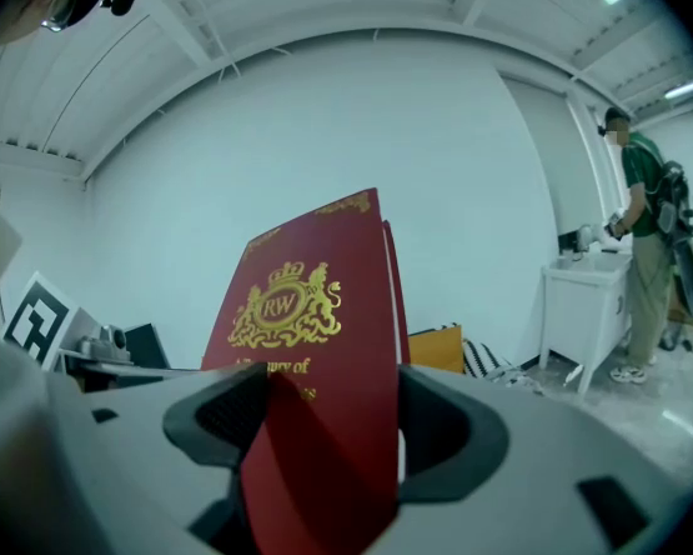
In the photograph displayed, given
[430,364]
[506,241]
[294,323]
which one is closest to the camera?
[294,323]

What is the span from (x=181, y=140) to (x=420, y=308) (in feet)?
6.71

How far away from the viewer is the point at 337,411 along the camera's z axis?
71mm

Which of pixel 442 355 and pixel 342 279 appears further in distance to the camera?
pixel 442 355

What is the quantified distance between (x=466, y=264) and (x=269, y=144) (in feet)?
4.49

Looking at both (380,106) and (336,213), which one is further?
(380,106)

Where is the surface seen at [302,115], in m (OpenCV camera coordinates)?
(-0.244, -0.963, 0.889)

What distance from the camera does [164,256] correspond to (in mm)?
1030

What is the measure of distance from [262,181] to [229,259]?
510 mm

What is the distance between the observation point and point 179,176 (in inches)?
37.48

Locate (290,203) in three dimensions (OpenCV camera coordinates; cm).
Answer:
(-30.9, -41.4, 97.2)

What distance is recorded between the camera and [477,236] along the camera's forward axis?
3.295 ft

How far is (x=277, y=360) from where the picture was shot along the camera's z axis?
0.10 meters

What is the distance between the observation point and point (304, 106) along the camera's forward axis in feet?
2.88

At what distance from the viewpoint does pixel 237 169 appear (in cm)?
94.1

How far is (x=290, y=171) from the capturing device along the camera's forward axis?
945 mm

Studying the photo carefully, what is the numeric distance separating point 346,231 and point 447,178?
45.85 inches

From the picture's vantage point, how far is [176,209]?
38.77 inches

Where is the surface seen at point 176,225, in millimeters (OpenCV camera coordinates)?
(-1185, -362, 999)

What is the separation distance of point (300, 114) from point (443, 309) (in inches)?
56.90

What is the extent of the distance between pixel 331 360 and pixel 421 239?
3.429 feet

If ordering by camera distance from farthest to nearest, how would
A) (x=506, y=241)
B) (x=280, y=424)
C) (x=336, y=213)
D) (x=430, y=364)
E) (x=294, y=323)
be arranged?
(x=506, y=241) > (x=430, y=364) > (x=336, y=213) > (x=294, y=323) > (x=280, y=424)
